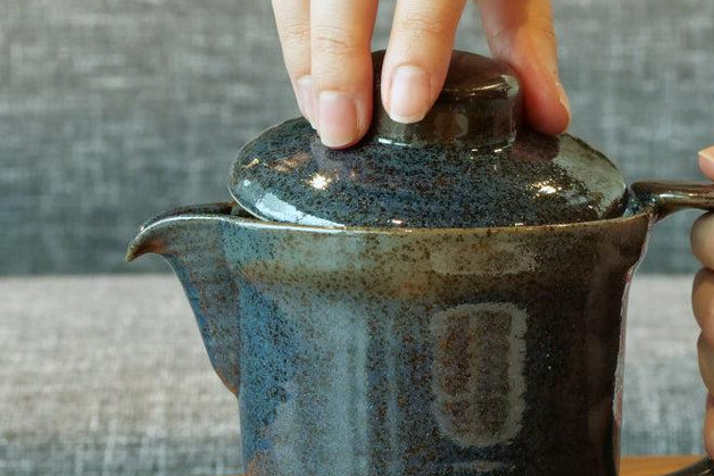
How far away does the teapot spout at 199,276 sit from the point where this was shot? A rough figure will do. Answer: ~0.54 meters
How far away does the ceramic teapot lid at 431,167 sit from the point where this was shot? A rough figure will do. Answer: ~0.51 meters
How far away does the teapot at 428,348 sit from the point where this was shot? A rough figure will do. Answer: ~0.50 meters
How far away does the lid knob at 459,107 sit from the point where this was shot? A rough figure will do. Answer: ~0.52 meters
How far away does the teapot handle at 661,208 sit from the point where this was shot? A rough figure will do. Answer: ~0.54 meters
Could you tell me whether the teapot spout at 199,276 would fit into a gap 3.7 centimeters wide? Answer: yes
